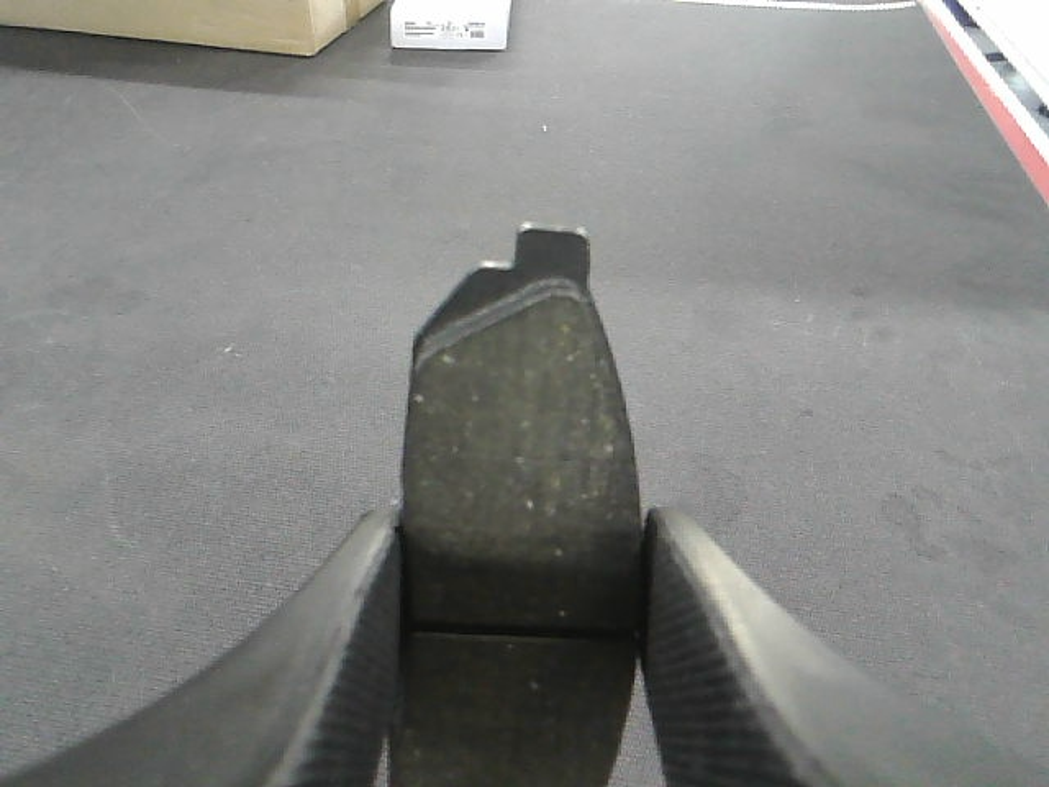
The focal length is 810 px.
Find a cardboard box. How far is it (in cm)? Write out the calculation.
Location: (420, 23)
Edges: (390, 25), (508, 25)
Size in the image = 508 - 390 = 118 px
True size ≈ 13.9 cm
Distance from the camera = focal length * true size / size in the image = 810 * 13.9 / 118 = 95.4 cm
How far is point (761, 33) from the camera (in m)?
1.030
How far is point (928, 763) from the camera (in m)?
0.061
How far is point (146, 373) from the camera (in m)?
0.514
